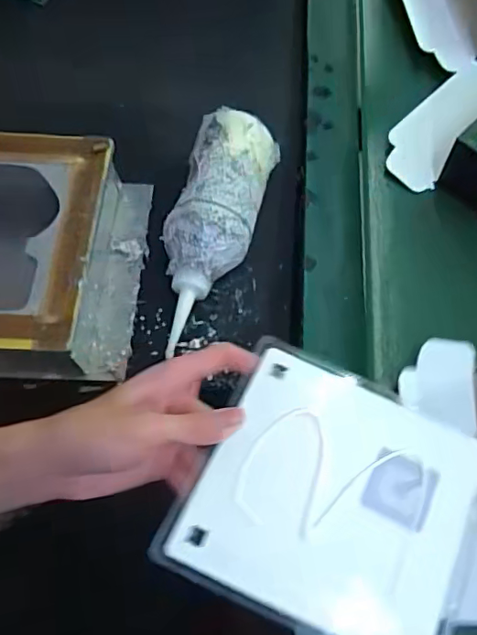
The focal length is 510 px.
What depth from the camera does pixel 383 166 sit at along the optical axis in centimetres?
49.6

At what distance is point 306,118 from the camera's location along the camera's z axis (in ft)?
1.739

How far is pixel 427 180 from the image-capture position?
48.9 centimetres

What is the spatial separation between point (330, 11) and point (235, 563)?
0.560 metres

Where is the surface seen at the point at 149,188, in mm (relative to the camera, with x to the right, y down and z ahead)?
(-83, -121, 520)

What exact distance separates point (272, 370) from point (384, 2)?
20.33 inches

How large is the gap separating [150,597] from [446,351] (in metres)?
0.325

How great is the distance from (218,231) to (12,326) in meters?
0.168

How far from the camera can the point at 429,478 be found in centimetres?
30.4

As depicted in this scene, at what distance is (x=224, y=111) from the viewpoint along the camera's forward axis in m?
0.473

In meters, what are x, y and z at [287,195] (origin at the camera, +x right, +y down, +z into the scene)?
(0.050, -0.119, 0.520)

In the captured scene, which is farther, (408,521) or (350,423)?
(350,423)

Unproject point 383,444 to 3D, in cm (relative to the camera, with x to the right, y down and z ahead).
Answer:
(9.3, 8.1, 31.5)

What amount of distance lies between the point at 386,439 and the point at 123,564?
0.273 m

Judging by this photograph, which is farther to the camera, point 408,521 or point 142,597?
point 142,597

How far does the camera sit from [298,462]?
0.312m

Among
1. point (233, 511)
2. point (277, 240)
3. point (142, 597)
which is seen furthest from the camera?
point (277, 240)

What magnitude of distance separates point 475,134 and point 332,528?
35.5 centimetres

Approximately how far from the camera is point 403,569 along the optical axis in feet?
0.906

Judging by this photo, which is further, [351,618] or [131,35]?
[131,35]

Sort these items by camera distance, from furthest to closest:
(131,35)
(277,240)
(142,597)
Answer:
(131,35)
(277,240)
(142,597)

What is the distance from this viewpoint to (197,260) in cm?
42.6

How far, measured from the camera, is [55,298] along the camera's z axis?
15.92 inches
